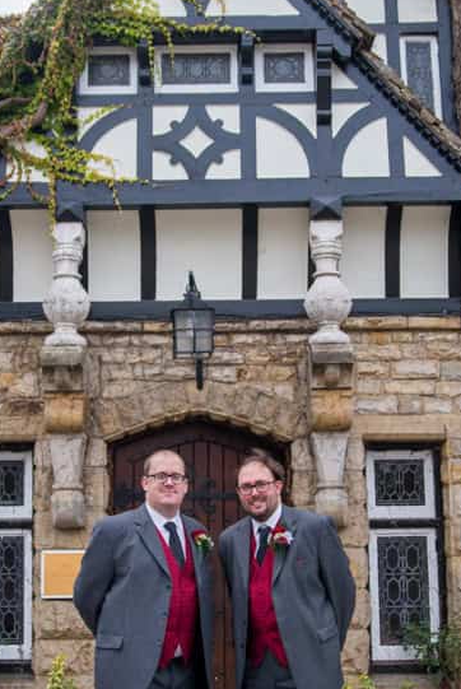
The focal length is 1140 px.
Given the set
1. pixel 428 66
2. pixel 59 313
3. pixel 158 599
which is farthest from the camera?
pixel 428 66

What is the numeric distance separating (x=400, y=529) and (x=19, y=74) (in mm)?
4202

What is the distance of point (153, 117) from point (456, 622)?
407 centimetres

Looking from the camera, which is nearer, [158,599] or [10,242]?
[158,599]

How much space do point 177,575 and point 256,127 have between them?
13.4ft

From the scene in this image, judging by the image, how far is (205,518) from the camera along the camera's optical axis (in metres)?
8.09

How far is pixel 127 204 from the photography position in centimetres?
791

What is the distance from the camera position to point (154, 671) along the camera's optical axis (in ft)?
15.4

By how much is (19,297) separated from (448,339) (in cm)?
306

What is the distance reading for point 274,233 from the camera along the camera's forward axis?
8.15 meters

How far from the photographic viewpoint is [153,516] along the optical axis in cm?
496

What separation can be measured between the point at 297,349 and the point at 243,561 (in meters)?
3.23

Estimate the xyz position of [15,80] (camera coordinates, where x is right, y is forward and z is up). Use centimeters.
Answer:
(-153, 805, 188)

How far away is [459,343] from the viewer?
816cm

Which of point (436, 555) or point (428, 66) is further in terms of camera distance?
point (428, 66)

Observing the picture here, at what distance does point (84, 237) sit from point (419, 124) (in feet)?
8.21

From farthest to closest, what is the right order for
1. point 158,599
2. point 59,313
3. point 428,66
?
point 428,66 → point 59,313 → point 158,599

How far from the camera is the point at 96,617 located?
491 centimetres

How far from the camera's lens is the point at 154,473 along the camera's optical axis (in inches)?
193

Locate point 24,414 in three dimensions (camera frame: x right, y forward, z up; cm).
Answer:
(-143, 794, -49)

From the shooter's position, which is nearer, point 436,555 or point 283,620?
point 283,620

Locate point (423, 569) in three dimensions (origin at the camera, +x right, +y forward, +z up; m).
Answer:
(1.34, 8.08, -1.57)

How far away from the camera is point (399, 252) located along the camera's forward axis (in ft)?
27.0
